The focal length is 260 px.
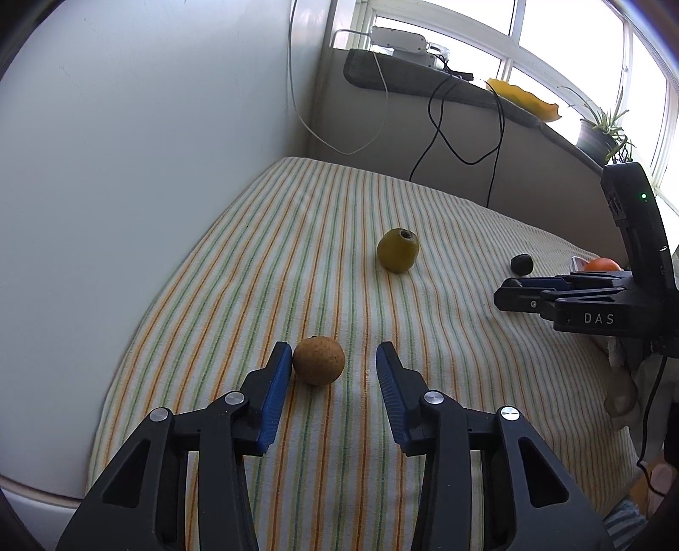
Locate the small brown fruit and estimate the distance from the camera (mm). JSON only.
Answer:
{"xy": [318, 359], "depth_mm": 113}

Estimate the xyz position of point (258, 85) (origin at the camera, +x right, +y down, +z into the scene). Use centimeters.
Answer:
(-7.5, -19.4, 19.7)

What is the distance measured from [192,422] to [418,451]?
70mm

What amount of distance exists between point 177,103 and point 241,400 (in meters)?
0.16

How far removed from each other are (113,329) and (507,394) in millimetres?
239

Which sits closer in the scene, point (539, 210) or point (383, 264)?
point (383, 264)

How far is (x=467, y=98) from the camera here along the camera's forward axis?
0.36 m

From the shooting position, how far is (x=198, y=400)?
0.10 meters

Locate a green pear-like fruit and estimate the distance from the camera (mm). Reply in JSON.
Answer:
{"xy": [397, 249], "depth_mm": 187}

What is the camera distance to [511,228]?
1.007ft

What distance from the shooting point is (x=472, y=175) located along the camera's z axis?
0.48m

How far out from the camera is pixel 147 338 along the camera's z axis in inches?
4.72

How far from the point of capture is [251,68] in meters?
0.17

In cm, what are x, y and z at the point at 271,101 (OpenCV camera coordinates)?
(-7.2, -20.6, 24.2)

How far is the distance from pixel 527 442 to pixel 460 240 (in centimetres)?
23.3

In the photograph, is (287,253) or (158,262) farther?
(287,253)

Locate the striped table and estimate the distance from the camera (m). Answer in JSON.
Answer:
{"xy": [340, 237], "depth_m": 0.216}

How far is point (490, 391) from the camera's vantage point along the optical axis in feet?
0.43

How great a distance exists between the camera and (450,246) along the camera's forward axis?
239mm

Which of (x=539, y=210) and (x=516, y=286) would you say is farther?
(x=539, y=210)
